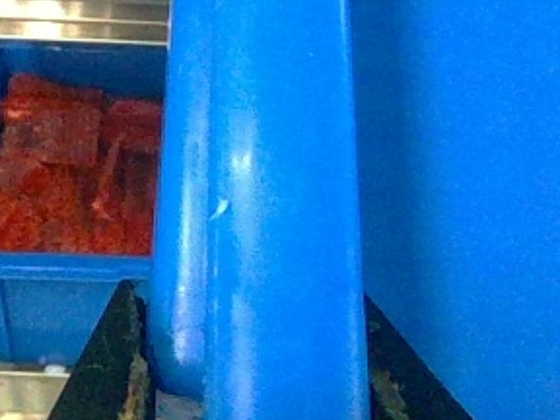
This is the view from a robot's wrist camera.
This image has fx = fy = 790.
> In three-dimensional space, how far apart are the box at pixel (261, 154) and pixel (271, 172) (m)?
0.002 metres
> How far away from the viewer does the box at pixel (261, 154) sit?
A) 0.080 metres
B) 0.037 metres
A
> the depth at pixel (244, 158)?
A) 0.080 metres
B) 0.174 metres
A
